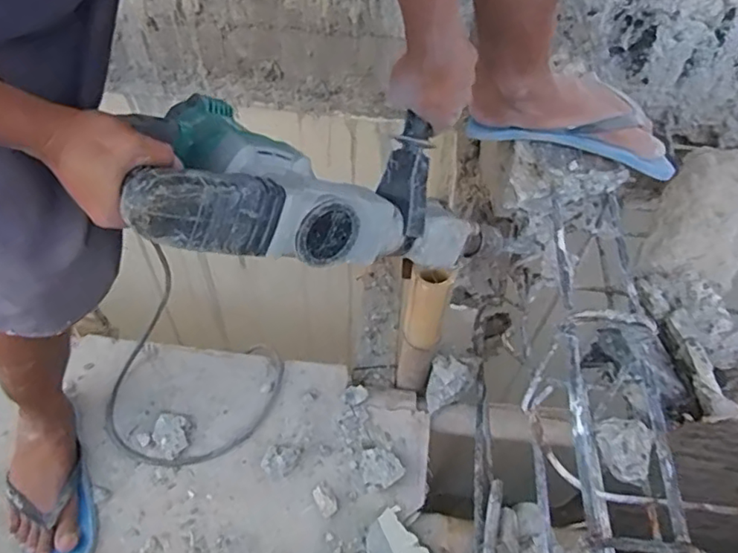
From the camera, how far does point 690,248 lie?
2.641 ft

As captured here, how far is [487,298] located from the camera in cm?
99.1

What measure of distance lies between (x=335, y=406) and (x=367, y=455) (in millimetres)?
99

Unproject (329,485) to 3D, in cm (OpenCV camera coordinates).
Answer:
(-5.9, 30.0, 85.2)

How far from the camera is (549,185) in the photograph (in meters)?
0.706

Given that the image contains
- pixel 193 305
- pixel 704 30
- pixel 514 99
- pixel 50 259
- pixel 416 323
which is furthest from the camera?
pixel 193 305

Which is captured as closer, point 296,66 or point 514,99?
point 514,99

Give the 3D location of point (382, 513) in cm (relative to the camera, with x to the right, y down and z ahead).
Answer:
(1.6, 32.7, 82.6)

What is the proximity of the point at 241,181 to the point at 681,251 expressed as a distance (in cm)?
63.7

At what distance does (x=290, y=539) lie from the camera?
811 mm

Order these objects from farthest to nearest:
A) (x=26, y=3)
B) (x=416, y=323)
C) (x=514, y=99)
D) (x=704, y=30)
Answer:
(x=704, y=30), (x=416, y=323), (x=514, y=99), (x=26, y=3)

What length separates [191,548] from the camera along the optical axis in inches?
31.66

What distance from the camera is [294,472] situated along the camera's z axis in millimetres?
860

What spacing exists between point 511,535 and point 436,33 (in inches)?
25.20

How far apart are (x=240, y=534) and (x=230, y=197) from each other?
570 millimetres

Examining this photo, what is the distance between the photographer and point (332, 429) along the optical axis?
903mm

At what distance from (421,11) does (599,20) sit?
59.9 cm

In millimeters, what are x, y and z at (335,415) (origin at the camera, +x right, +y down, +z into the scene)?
(-54, 216, 915)

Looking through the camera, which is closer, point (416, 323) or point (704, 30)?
point (416, 323)

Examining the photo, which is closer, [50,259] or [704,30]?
[50,259]

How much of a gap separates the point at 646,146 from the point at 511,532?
0.517 m

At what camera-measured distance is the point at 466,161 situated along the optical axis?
0.961 metres

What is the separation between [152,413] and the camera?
2.978 feet
